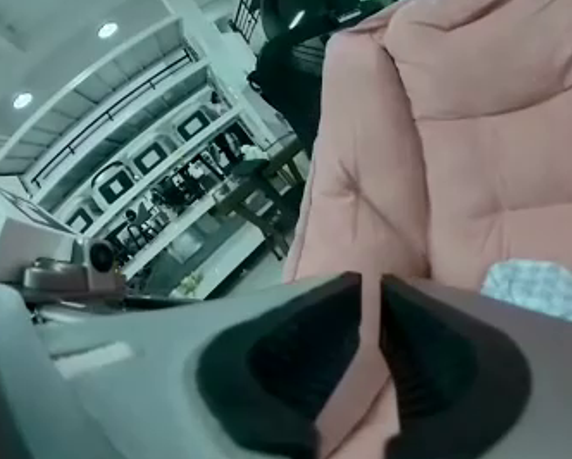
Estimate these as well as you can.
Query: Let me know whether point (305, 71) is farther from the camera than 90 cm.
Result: No
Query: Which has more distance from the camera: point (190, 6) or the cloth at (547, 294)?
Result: Point (190, 6)
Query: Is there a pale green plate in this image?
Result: No
